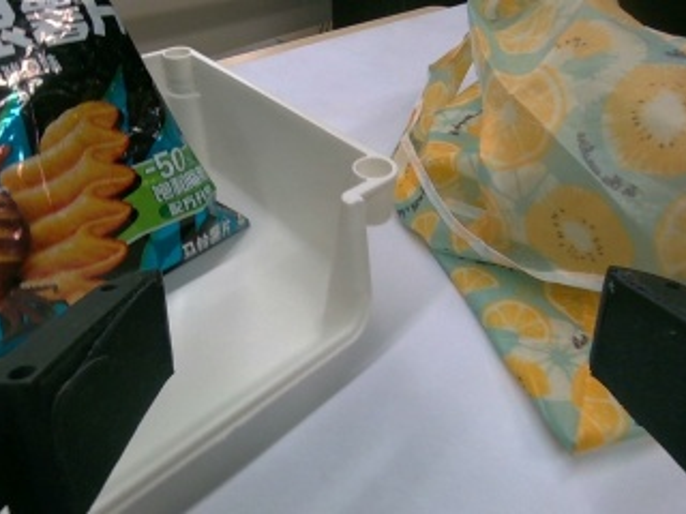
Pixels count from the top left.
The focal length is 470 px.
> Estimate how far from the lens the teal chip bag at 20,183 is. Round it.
19 cm.
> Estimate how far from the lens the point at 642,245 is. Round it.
21 cm.
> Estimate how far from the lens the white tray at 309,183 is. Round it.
25 cm.
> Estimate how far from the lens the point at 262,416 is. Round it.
21 cm.
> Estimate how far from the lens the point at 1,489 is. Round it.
6 cm.
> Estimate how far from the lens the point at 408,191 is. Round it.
30 cm.
